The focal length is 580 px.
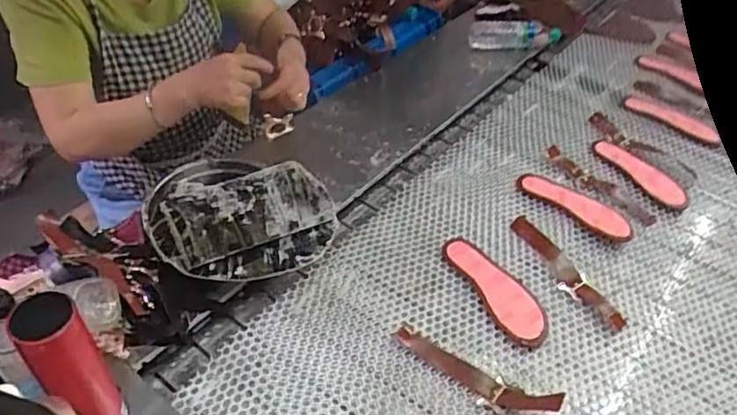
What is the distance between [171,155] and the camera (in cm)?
115.8

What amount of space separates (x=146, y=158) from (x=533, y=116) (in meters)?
0.823

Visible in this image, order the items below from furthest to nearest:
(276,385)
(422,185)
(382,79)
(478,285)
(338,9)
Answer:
(382,79)
(338,9)
(422,185)
(478,285)
(276,385)

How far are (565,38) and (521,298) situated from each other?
0.850 m

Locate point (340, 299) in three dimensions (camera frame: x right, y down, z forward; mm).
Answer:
(-43, 144, 913)

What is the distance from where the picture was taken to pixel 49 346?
22.59 inches

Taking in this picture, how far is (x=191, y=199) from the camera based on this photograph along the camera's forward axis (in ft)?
2.988

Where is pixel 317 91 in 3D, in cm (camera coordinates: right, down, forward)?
(-10.8, -24.5, 122.7)

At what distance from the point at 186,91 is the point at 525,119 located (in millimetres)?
727

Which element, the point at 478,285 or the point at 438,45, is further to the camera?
the point at 438,45

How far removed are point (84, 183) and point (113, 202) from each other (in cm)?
8.1

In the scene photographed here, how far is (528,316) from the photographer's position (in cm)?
88.5

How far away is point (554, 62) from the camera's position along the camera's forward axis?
1.454 metres

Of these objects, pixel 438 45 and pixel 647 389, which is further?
pixel 438 45

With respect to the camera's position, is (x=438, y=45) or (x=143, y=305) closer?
(x=143, y=305)

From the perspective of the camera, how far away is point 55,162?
188.6 cm

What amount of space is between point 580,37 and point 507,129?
0.485 metres

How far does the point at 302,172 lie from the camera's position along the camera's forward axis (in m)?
0.941

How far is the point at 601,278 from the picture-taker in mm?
963

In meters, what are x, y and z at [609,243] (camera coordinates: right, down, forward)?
(0.415, 0.063, 1.004)

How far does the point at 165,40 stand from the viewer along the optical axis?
0.971 meters

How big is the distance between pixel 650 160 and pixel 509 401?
2.178 feet

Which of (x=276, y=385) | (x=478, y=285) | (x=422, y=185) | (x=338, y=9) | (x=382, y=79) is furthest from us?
(x=382, y=79)
